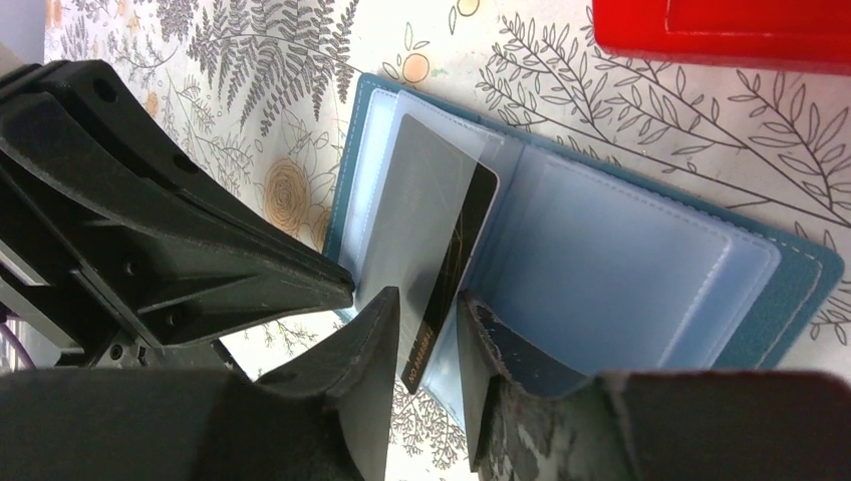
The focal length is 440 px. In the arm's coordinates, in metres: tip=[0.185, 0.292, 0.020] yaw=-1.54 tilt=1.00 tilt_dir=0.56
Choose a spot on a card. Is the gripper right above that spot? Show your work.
Card: at (442, 230)
Spot straight below the gripper: (432, 297)
Error right in the image ≈ 0.005 m
Error up in the image ≈ 0.024 m
Image right, in the arm's axes = (cos(yaw), sin(yaw)) = (cos(-1.54), sin(-1.54)) = (0.031, -1.000)
Image up, in the arm's axes = (-sin(yaw), cos(yaw)) = (1.000, 0.031)
Move = error right × image right + error up × image up = 0.005 × (0.031, -1.000) + 0.024 × (1.000, 0.031) = (0.024, -0.004) m
New position = tip + move = (0.185, 0.292) + (0.024, -0.004) = (0.209, 0.288) m
Distance to move = √(0.024² + (-0.004)²) = 0.024 m
Lined up (within 0.02 m)? 0.024 ≥ 0.02, so no
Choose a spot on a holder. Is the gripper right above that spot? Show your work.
Holder: at (808, 281)
Spot straight below the gripper: (432, 297)
Error right in the image ≈ 0.100 m
Error up in the image ≈ 0.014 m
Image right, in the arm's axes = (cos(yaw), sin(yaw)) = (cos(-1.54), sin(-1.54)) = (0.031, -1.000)
Image up, in the arm's axes = (-sin(yaw), cos(yaw)) = (1.000, 0.031)
Move = error right × image right + error up × image up = 0.100 × (0.031, -1.000) + 0.014 × (1.000, 0.031) = (0.017, -0.100) m
New position = tip + move = (0.185, 0.292) + (0.017, -0.100) = (0.202, 0.192) m
Distance to move = √(0.017² + (-0.100)²) = 0.101 m
Lined up (within 0.02 m)? 0.101 ≥ 0.02, so no
